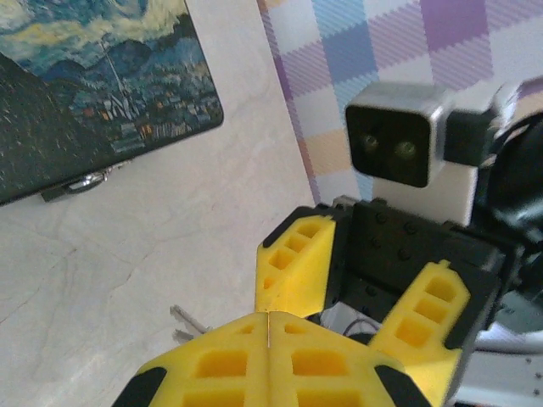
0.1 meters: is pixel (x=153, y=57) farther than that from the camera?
Yes.
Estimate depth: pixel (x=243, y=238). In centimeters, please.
That's 45.1 centimeters.
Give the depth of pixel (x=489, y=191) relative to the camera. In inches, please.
Pixel (x=489, y=191) sits about 7.8 inches away.
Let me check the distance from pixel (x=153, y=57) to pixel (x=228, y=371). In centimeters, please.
That's roughly 22.6 centimeters.
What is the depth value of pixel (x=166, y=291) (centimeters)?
Its depth is about 32.4 centimeters.
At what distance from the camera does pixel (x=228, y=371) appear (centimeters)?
Approximately 7.2 centimeters.
